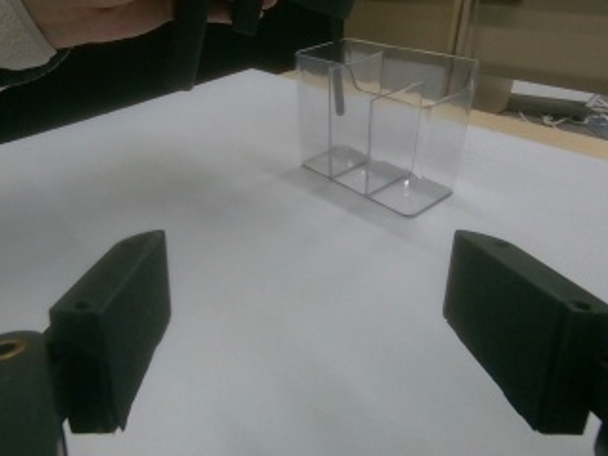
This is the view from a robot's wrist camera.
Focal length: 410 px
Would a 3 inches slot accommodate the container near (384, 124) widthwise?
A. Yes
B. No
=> B
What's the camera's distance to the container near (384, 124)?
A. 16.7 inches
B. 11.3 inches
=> B
